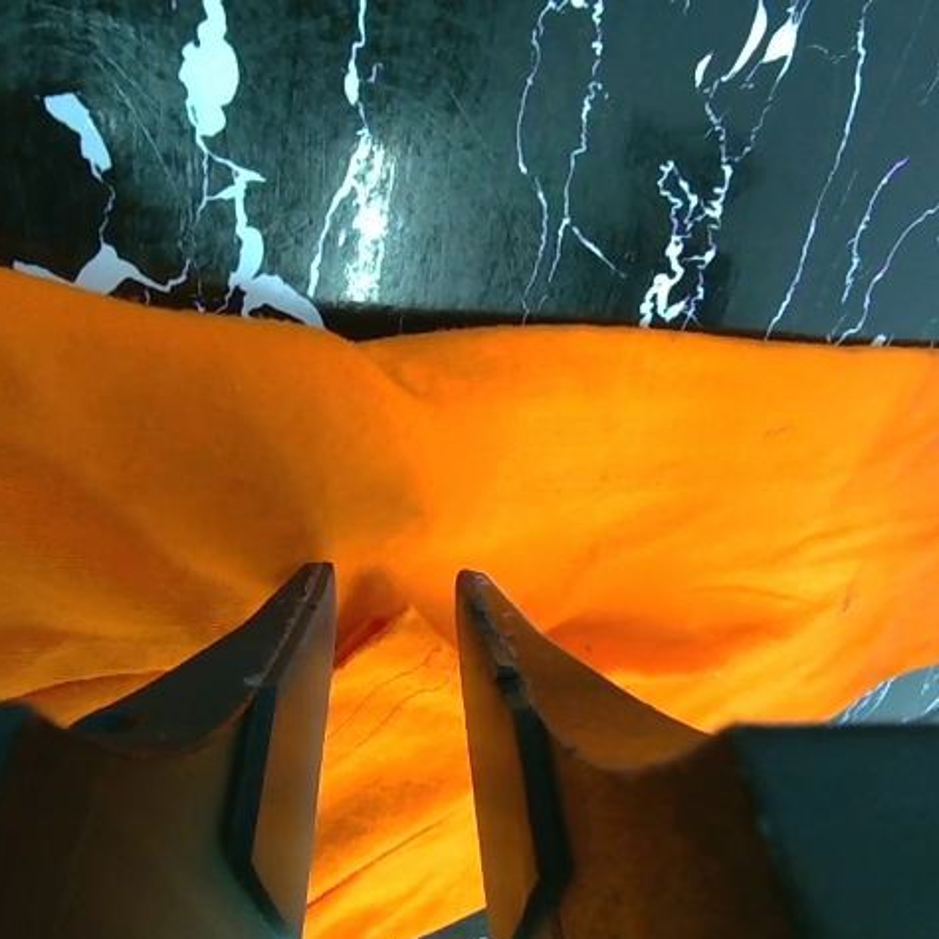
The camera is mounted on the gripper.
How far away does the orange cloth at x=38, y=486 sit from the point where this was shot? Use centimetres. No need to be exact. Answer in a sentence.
The camera is separated from the orange cloth by 12 centimetres.
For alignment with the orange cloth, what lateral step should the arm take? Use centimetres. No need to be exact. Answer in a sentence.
Centering the tool tip on the orange cloth calls for a sideways translation of 5 centimetres to the left.
